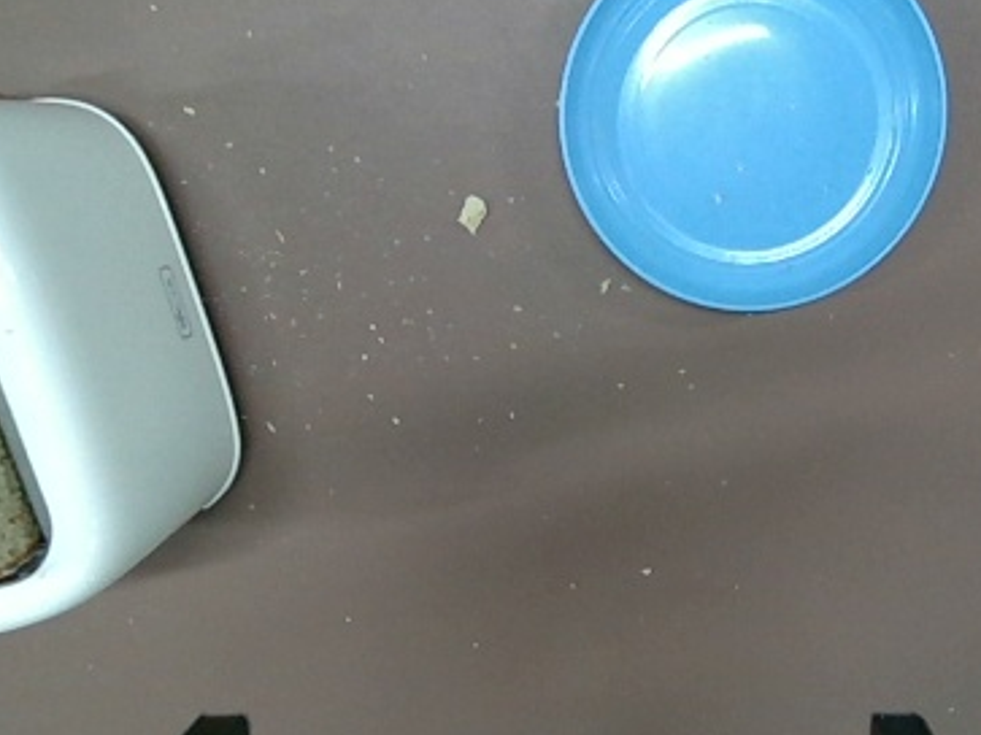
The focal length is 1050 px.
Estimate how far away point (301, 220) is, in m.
0.563
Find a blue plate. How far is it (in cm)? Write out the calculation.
Location: (758, 79)
Edges: (560, 112), (944, 112)
Apparent size = 944 − 560 = 384 px
True size ≈ 19.8 cm
Depth = focal length × true size / apparent size = 1050 × 19.8 / 384 = 54.1 cm
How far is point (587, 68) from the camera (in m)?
0.535
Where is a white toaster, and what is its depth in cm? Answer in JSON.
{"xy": [22, 206], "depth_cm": 42.4}
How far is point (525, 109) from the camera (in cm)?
55.5
